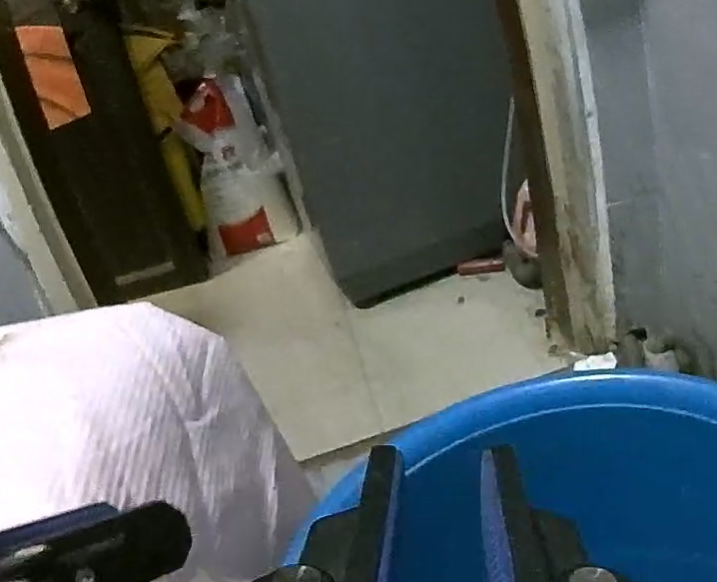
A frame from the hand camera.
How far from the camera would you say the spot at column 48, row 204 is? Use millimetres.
727
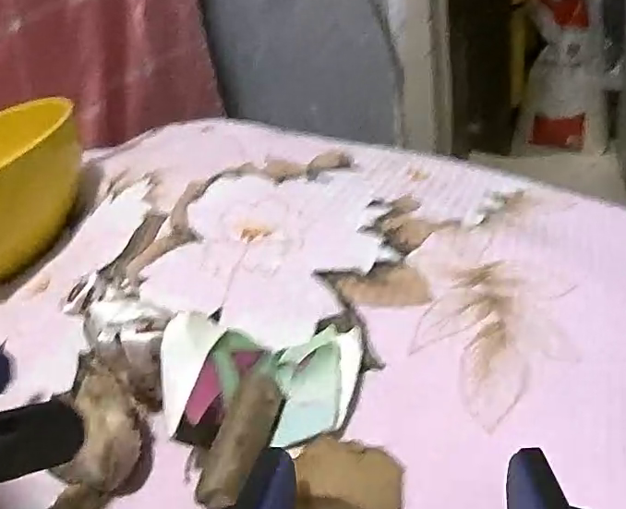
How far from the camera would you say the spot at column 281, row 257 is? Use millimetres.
207
